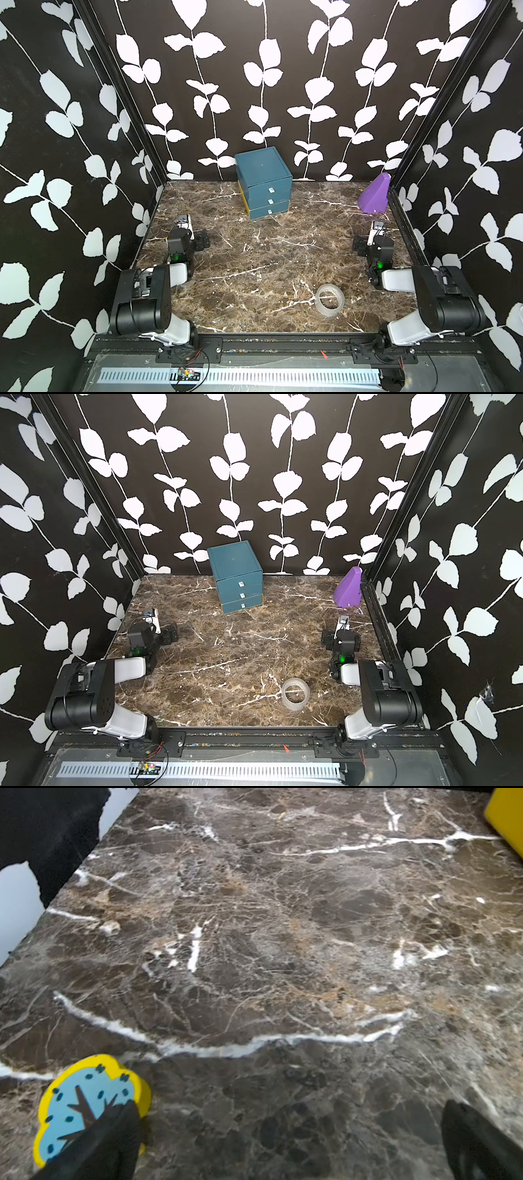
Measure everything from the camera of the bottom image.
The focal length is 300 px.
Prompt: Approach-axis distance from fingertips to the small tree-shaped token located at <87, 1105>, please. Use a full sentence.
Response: Only counting the approach direction, the small tree-shaped token located at <87, 1105> is forward of the fingertip plane by 4 centimetres.

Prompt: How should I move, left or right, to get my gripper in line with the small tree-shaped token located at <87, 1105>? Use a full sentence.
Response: Compared with the jaws, the small tree-shaped token located at <87, 1105> is off to the left.

